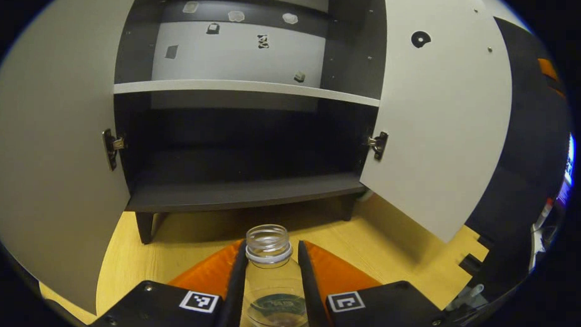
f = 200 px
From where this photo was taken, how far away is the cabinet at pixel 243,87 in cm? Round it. 23 cm
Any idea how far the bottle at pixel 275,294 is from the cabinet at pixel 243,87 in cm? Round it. 24 cm
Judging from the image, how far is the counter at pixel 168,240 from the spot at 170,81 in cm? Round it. 31 cm
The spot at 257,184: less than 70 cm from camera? Yes
